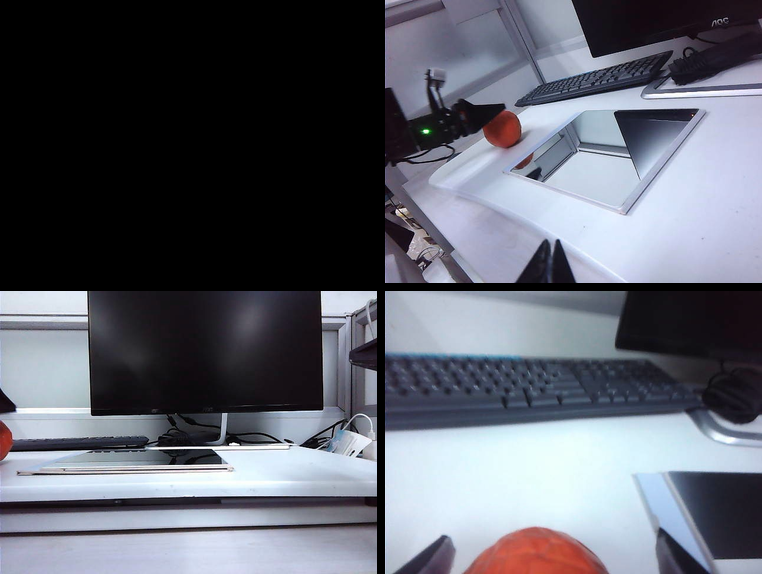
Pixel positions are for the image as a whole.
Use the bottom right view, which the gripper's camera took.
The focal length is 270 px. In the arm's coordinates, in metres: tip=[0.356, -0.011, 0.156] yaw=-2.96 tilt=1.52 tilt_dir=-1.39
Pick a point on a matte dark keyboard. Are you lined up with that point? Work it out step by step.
Matte dark keyboard: pixel (526, 389)
Spot straight below the gripper: (550, 552)
Offset right in the image ~ -0.044 m
Offset up in the image ~ 0.213 m
Image right, in the arm's axes = (cos(yaw), sin(yaw)) = (cos(-2.96), sin(-2.96)) = (-0.984, -0.181)
Image up, in the arm's axes = (-sin(yaw), cos(yaw)) = (0.181, -0.984)
Move = offset right * image right + offset up * image up = -0.044 * (-0.984, -0.181) + 0.213 * (0.181, -0.984) = (0.082, -0.202) m
New position = tip + move = (0.356, -0.011) + (0.082, -0.202) = (0.438, -0.213) m
Length of the move = sqrt(0.082**2 + (-0.202)**2) = 0.218 m
Lined up (within 0.02 m)? 0.218 >= 0.02, so no
